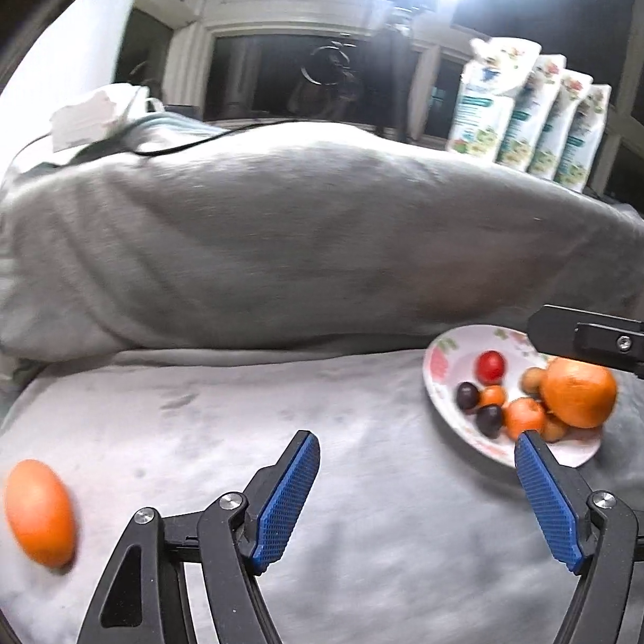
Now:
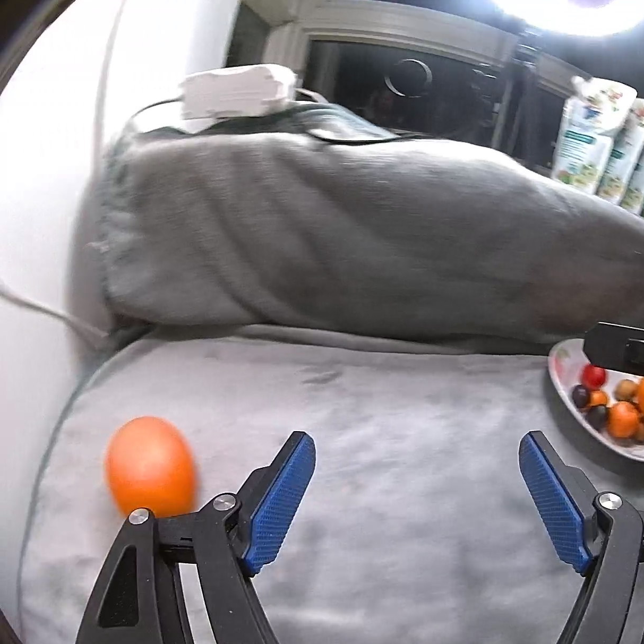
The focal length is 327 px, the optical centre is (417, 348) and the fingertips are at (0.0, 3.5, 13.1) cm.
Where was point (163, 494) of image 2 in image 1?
[48, 536]
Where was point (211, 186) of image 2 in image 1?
[65, 221]
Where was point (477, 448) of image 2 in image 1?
[332, 469]
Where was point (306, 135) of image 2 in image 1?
[132, 152]
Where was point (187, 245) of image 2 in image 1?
[57, 281]
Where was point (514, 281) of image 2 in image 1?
[367, 269]
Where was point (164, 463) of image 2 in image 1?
[44, 505]
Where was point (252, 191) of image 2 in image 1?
[95, 220]
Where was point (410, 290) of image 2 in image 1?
[252, 297]
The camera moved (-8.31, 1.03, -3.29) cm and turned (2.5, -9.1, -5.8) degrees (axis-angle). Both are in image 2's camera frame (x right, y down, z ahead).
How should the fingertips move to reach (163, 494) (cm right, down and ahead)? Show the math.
Same point in image 1: (48, 536)
Lens distortion: too large to triangulate
Estimated depth ~ 12.6 cm
Right of the camera ~ -14.0 cm
Down from the camera ~ 8.1 cm
From the fingertips = (right, down, depth) - fingertips = (-14.0, 8.1, 12.6) - (0.0, 3.5, 13.1) = (-14.0, 4.6, -0.5) cm
Between the fingers? no
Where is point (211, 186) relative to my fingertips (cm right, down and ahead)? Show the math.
Same point in image 1: (65, 221)
Lens distortion: too large to triangulate
Estimated depth ~ 20.9 cm
Right of the camera ~ -17.3 cm
Down from the camera ~ -13.6 cm
From the fingertips = (right, down, depth) - fingertips = (-17.3, -13.6, 20.9) - (0.0, 3.5, 13.1) = (-17.3, -17.1, 7.8) cm
Between the fingers? no
